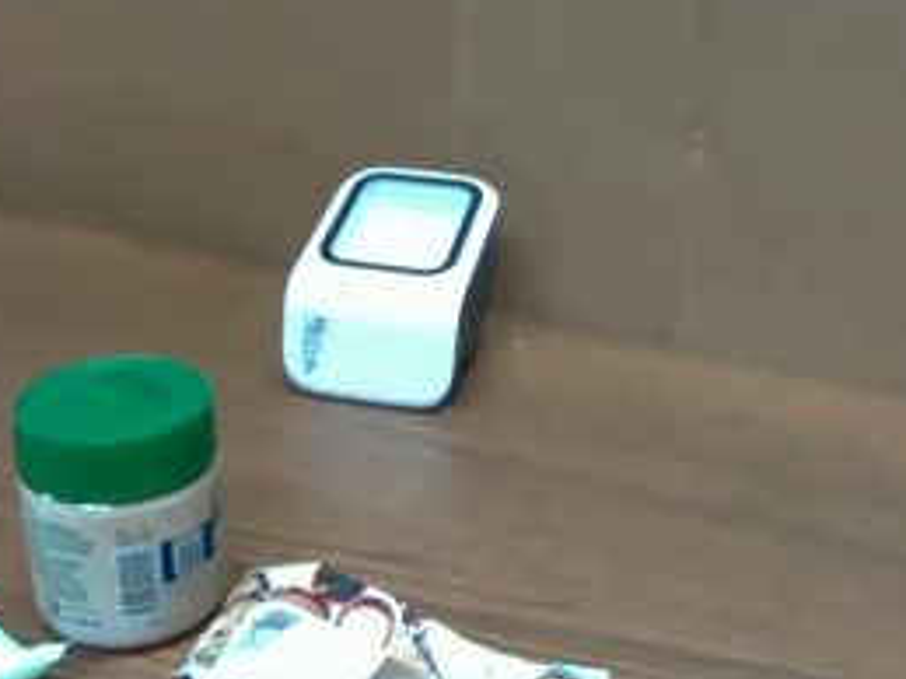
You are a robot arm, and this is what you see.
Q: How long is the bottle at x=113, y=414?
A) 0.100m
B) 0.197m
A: A
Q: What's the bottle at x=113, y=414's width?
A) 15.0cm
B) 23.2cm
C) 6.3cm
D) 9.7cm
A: C
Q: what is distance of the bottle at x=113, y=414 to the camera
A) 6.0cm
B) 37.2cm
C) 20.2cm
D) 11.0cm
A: B
